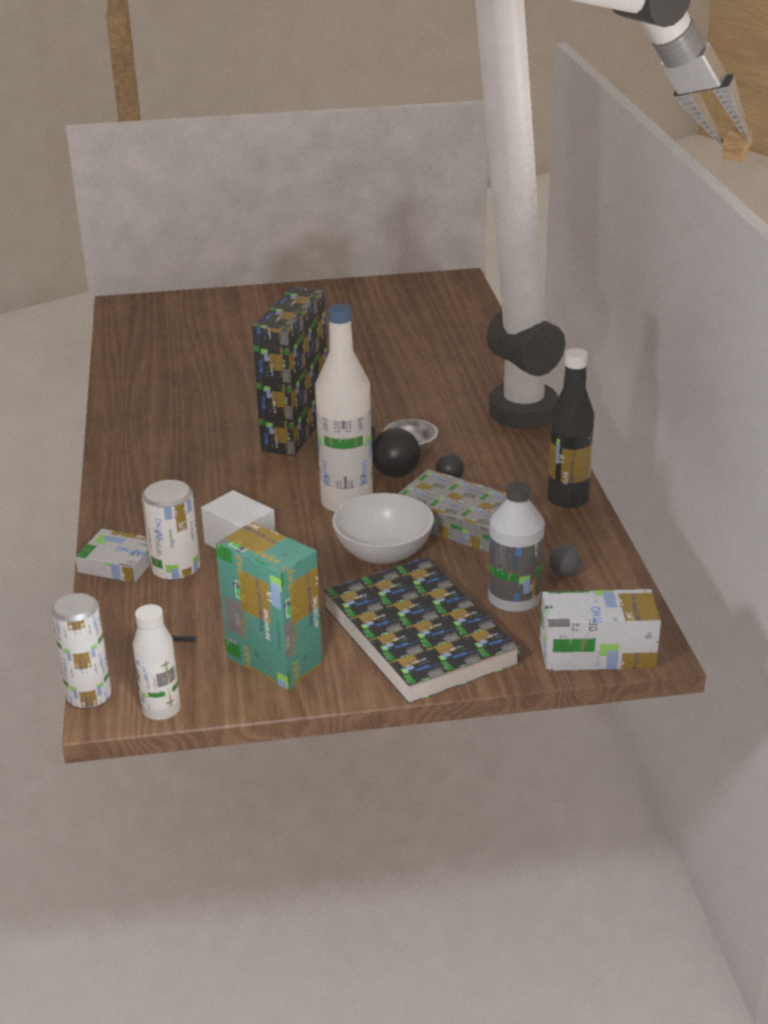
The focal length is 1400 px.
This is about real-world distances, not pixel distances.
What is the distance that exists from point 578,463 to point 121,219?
112.9cm

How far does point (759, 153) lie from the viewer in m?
5.505

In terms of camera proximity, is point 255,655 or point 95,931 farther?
point 95,931

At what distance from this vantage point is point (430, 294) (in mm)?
2684

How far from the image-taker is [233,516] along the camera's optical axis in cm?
189.2

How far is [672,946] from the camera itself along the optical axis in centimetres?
215.7

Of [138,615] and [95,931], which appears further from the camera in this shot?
[95,931]

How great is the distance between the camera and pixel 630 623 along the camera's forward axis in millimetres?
1653

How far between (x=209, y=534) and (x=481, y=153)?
1.120 meters

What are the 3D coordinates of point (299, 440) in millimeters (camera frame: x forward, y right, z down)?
(2161, -131, -111)

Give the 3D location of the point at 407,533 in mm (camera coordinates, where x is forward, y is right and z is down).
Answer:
(1937, 33, 30)

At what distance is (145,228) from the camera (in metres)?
2.653

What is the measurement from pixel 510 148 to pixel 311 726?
2.882 feet

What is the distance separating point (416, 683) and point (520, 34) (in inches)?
35.36

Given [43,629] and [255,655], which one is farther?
[43,629]

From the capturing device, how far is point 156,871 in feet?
7.582

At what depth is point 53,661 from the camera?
110.27 inches
